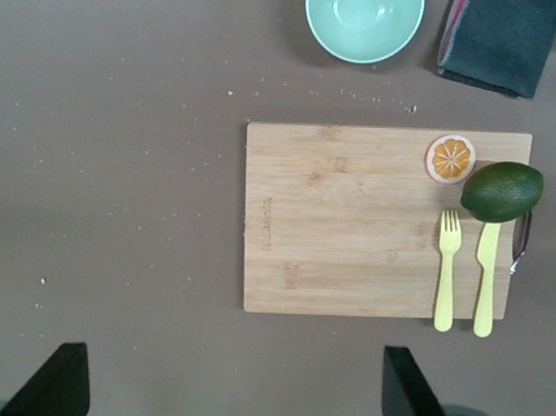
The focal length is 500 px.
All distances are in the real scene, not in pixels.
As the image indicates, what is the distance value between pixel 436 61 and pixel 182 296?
1.381 ft

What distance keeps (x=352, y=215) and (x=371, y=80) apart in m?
0.158

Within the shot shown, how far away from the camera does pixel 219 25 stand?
54.9cm

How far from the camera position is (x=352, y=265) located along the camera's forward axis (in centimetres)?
61.8

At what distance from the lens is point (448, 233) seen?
59.3 cm

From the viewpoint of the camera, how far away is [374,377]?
0.680 metres

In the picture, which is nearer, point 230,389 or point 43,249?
point 43,249

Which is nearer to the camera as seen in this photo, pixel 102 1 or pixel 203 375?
pixel 102 1

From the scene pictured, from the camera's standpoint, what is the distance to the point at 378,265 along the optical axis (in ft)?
2.026

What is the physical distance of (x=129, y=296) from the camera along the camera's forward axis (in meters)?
0.649

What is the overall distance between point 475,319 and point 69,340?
52.6cm

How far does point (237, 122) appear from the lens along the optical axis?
0.580 meters

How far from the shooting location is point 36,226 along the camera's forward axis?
0.621 metres

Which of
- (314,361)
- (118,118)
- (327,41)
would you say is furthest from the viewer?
(314,361)

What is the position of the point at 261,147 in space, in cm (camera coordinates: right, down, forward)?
(-1.9, -7.0, 57.6)

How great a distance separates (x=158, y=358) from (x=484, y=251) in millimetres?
438

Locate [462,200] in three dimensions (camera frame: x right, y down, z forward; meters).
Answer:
(0.210, -0.009, 0.571)

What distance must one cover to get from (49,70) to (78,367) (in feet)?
1.669

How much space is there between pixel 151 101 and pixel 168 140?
49mm

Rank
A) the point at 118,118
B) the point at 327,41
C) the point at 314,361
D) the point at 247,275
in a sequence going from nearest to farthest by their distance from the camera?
1. the point at 327,41
2. the point at 118,118
3. the point at 247,275
4. the point at 314,361

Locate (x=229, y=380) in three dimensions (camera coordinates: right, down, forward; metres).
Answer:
(-0.065, 0.231, 0.684)

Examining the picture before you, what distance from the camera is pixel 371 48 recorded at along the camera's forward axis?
0.527 m

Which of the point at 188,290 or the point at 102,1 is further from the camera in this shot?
the point at 188,290
